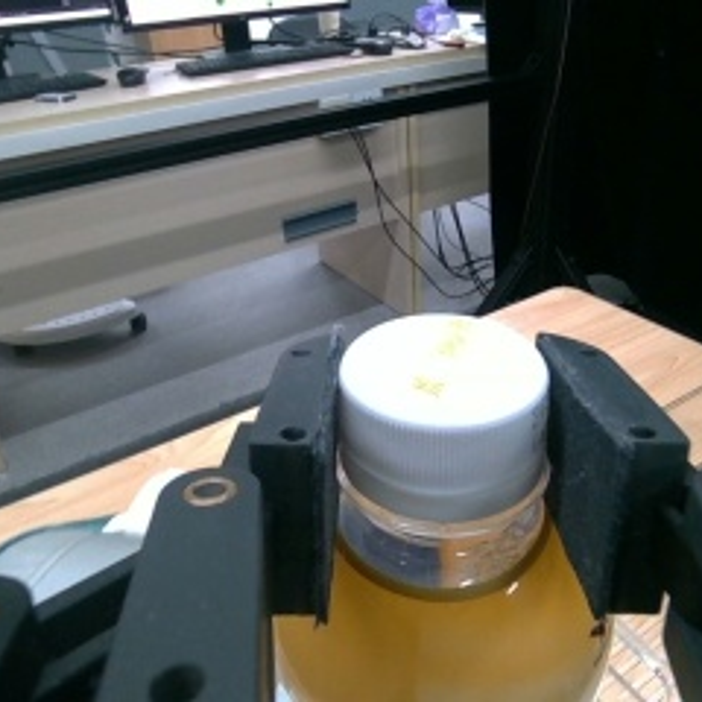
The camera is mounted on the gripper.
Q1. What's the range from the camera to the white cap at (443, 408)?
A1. 3.1 inches

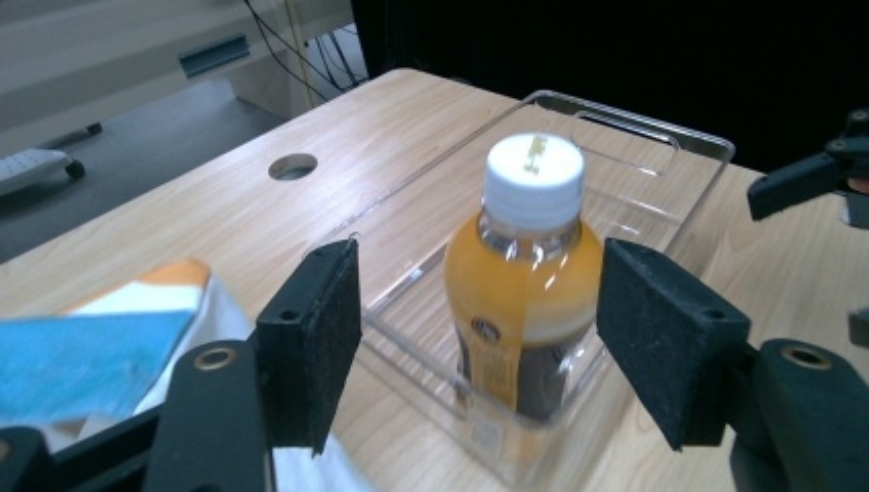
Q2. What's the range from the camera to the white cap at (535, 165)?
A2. 5.1 inches

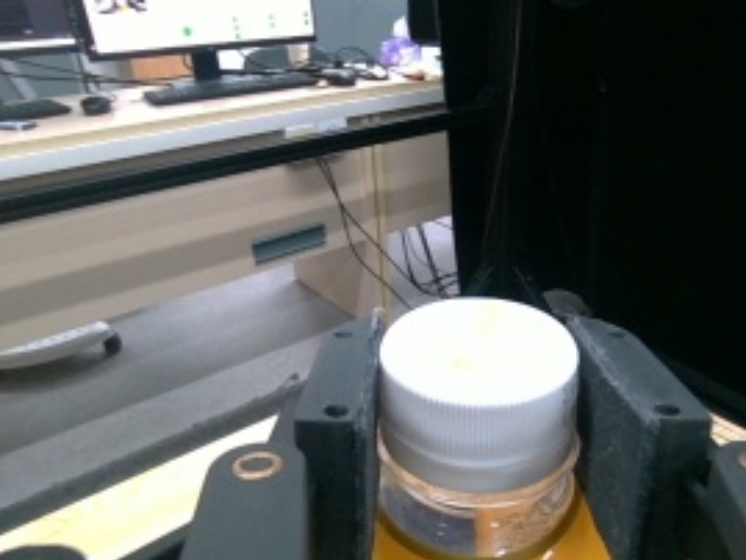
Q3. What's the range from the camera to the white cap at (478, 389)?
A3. 3.1 inches

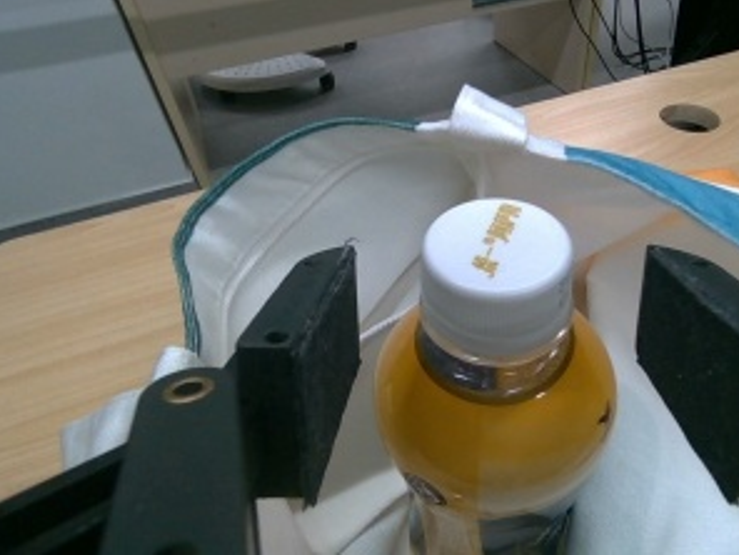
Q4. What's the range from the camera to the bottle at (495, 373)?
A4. 4.3 inches

